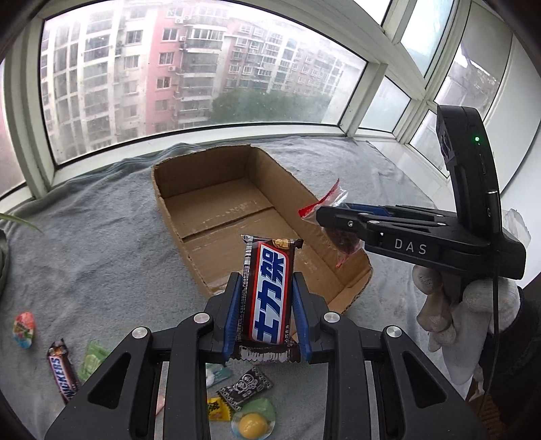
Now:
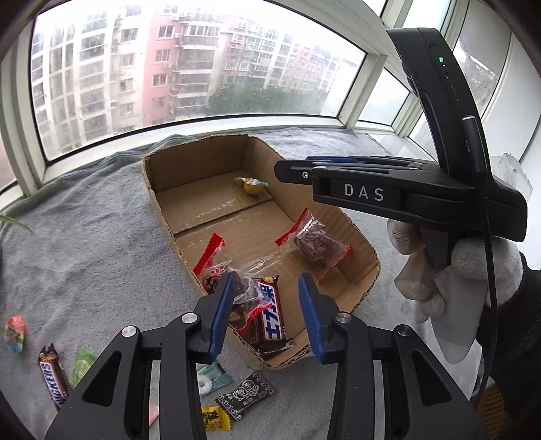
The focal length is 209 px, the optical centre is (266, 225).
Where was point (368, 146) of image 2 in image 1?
[368, 153]
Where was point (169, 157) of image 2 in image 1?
[176, 166]
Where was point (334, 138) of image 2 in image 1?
[335, 146]
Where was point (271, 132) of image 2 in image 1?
[273, 140]
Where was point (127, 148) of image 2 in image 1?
[135, 154]
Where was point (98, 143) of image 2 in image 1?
[107, 149]
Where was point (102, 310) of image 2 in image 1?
[112, 308]
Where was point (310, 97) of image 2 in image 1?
[312, 106]
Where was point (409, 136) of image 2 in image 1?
[410, 143]
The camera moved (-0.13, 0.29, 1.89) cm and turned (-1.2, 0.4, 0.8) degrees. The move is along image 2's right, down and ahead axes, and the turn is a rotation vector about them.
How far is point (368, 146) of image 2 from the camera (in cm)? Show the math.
Same point in image 1: (368, 153)
Lens distortion: too large to triangulate
Estimated depth ≈ 63.1 cm
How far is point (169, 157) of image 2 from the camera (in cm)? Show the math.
Same point in image 1: (176, 166)
Lens distortion: too large to triangulate
Estimated depth ≈ 23.3 cm
